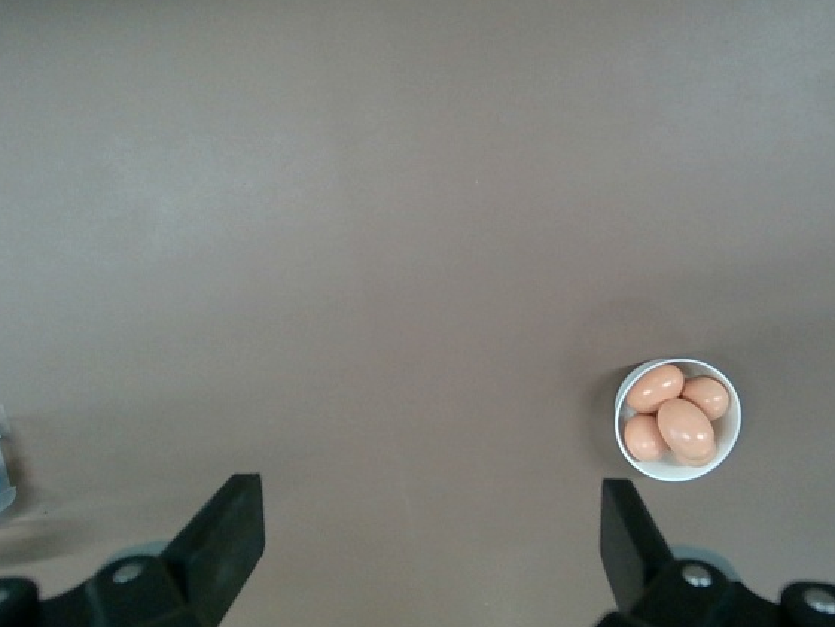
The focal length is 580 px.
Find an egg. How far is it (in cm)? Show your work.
Pixel: (661, 383)
Endpoints: (628, 404), (680, 373)
Apparent size = √((680 - 628)² + (404 - 373)²) = 61 px
Real size ≈ 5.7 cm
Distance = focal length × real size / apparent size = 580 × 5.7 / 61 = 54.2 cm
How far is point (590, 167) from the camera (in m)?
0.547
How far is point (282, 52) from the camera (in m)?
0.530
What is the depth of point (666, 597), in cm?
9.9
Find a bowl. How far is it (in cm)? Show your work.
Pixel: (669, 471)
Endpoints: (615, 419), (740, 419)
Apparent size = 740 - 615 = 125 px
Real size ≈ 11.5 cm
Distance = focal length × real size / apparent size = 580 × 11.5 / 125 = 53.4 cm
